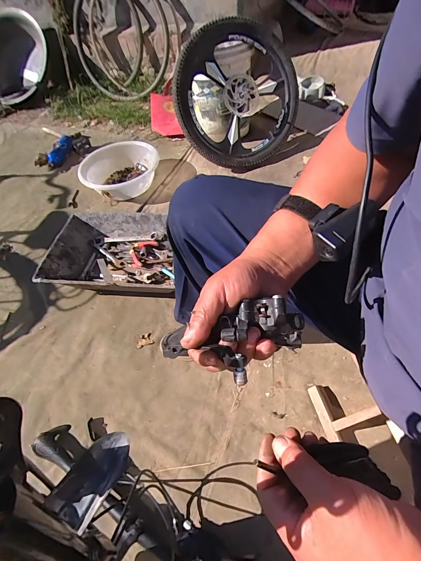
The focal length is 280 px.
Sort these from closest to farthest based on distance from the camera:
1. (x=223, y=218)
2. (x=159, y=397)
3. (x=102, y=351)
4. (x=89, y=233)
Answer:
(x=223, y=218), (x=159, y=397), (x=102, y=351), (x=89, y=233)

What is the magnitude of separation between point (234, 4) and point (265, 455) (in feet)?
6.254

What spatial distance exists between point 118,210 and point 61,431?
2.784 feet

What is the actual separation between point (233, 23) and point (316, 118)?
1.887 feet

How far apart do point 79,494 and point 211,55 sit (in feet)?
4.402

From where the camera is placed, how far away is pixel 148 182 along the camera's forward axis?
1.190 m

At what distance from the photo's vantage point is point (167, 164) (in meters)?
1.304

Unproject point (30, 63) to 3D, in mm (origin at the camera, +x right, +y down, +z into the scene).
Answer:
(-1318, -1585, 2067)

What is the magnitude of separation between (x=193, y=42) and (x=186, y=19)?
0.584 meters

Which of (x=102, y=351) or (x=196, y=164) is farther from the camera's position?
(x=196, y=164)

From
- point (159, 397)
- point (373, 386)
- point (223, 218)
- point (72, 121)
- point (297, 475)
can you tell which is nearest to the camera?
point (297, 475)

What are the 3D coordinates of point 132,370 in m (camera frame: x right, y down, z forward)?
(-0.208, 0.241, 0.760)

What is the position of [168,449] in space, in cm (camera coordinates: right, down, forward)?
(-9.5, 38.4, 64.4)

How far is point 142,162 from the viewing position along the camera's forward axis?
1338 millimetres

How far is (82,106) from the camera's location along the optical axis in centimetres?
170.8

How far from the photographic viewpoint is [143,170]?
1270 mm

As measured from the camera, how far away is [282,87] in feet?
3.738

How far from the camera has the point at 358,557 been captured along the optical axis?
0.576 ft

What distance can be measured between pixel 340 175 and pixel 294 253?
0.092 metres

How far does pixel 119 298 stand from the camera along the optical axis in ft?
3.004

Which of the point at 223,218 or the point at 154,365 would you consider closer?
the point at 223,218

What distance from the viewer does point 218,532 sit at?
0.542 m

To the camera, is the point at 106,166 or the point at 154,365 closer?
the point at 154,365
